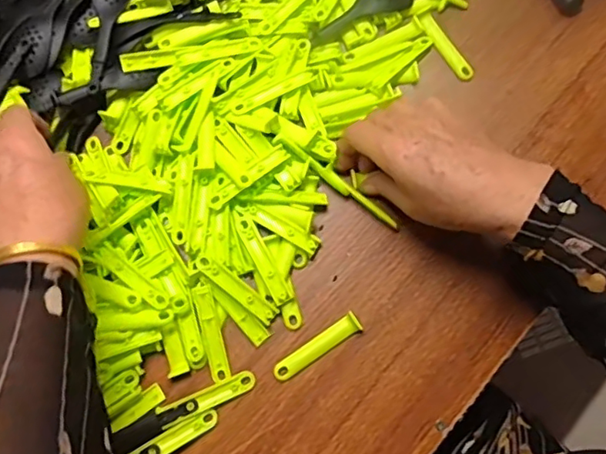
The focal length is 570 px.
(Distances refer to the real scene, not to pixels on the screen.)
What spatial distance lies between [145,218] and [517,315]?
1.012ft

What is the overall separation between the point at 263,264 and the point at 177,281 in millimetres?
69

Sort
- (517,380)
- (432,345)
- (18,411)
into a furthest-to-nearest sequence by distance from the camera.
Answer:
(517,380) → (432,345) → (18,411)

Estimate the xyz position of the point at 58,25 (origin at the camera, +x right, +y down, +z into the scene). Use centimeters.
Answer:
(-21.1, -17.4, 47.8)

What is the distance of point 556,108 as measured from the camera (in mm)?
495

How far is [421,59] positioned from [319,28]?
0.313 feet

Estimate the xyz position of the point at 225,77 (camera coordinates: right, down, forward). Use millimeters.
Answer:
(-67, -131, 489)

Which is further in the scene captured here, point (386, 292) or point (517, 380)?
point (517, 380)

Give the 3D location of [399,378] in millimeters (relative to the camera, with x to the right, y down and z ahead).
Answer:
(74, 116, 445)

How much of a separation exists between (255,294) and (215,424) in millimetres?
101

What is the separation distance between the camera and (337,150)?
0.459m

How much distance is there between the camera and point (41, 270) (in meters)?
0.342

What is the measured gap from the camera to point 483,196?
0.378m

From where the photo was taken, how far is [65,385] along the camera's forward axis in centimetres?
32.3

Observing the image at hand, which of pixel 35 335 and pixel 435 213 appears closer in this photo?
pixel 35 335

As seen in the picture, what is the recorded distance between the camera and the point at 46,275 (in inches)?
13.44

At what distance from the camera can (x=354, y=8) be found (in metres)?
0.503

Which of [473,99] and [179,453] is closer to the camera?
[179,453]

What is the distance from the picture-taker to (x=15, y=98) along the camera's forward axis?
17.91 inches

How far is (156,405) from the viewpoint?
1.441 ft

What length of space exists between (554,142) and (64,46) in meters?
0.435

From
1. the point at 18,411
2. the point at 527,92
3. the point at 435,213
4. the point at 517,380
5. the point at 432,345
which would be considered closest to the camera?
the point at 18,411

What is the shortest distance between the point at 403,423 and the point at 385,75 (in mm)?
286
